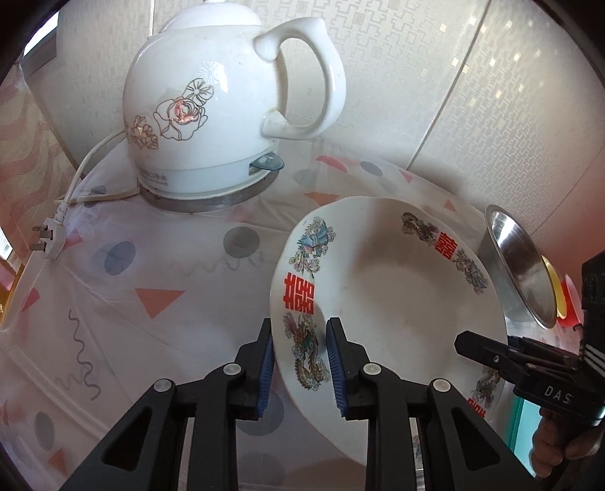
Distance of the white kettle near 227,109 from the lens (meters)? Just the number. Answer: 0.119
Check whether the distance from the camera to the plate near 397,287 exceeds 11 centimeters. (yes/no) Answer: yes
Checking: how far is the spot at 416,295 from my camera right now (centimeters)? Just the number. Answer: 17.4
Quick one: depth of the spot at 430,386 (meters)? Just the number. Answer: 0.064
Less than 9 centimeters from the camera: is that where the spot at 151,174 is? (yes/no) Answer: no
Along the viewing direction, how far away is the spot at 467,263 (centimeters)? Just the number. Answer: 17.1
